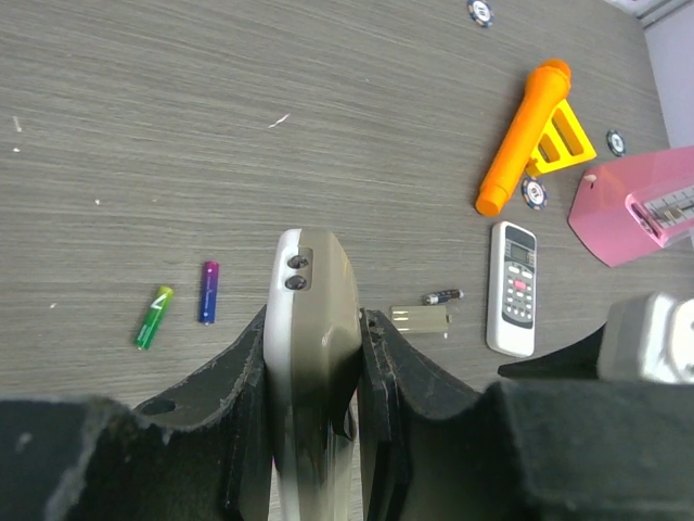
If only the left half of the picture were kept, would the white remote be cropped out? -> yes
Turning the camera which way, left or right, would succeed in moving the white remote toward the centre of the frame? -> right
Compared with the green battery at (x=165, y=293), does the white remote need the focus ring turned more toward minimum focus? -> no
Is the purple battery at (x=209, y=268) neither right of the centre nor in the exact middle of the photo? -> yes
